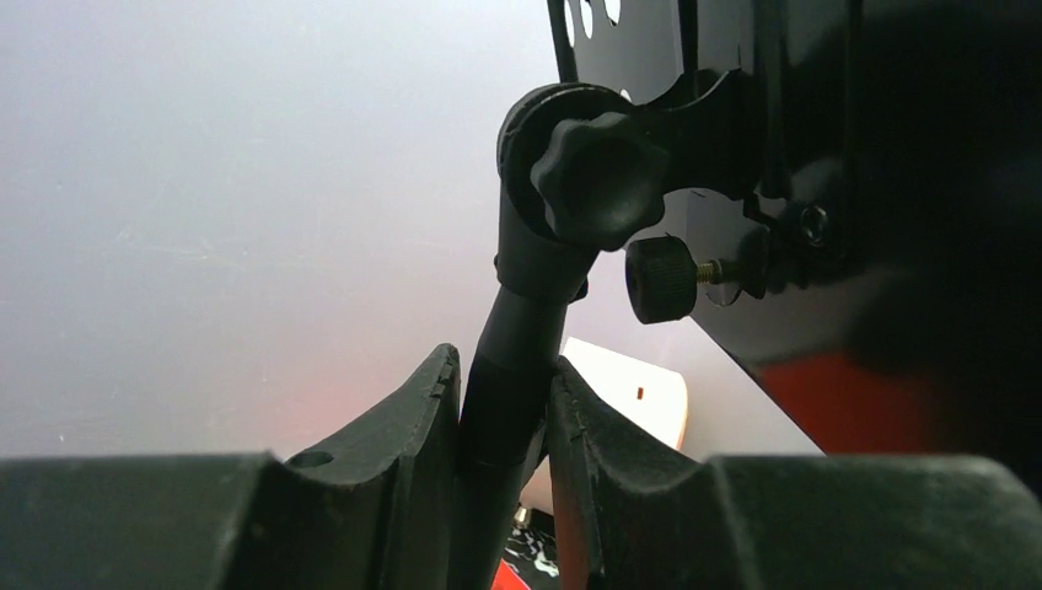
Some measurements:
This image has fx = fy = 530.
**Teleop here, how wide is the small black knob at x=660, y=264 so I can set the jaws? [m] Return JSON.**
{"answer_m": 0.019}

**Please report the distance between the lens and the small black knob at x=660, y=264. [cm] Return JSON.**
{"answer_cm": 14.3}

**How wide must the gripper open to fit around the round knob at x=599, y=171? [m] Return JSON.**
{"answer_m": 0.028}

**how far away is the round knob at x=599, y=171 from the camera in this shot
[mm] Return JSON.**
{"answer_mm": 110}

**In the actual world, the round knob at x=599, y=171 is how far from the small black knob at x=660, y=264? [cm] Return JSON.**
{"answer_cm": 4.3}

